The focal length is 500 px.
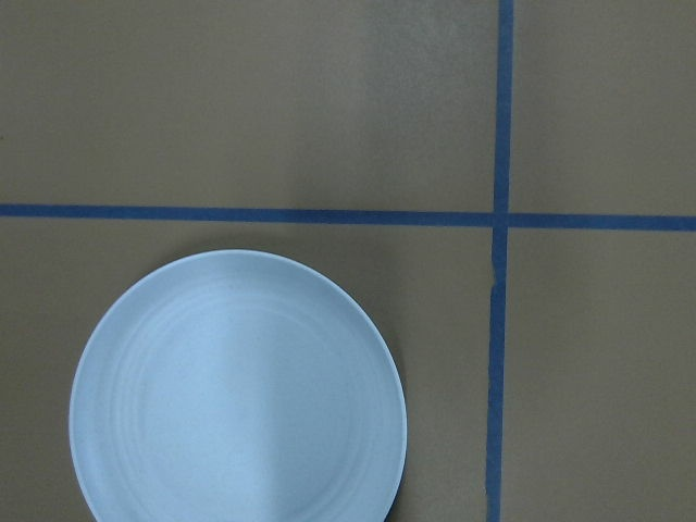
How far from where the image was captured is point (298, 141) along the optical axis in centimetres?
36.4

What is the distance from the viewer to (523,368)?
1.110ft

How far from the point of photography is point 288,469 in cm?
35.0

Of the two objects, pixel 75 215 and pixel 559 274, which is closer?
pixel 559 274

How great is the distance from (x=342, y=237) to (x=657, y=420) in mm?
241

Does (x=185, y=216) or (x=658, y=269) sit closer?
(x=658, y=269)

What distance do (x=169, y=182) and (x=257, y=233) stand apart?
0.256 ft

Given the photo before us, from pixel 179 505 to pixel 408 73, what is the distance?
0.35m

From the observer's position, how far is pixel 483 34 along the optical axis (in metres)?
0.35

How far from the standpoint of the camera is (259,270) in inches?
13.63

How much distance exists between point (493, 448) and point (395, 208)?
176 mm

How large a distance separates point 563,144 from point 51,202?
37.8 cm

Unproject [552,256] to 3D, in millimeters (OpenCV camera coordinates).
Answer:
(137, -2, 340)

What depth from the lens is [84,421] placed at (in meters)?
0.35

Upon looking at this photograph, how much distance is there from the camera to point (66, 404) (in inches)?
14.77

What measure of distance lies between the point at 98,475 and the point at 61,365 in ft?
0.28

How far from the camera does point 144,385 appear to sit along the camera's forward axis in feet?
1.18

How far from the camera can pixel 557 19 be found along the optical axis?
0.35 m

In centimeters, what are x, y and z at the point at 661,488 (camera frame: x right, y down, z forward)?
(20.3, 14.9, 32.5)

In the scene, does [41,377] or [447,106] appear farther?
[41,377]

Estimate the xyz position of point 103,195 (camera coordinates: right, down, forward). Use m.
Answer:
(-0.185, -0.049, 0.380)
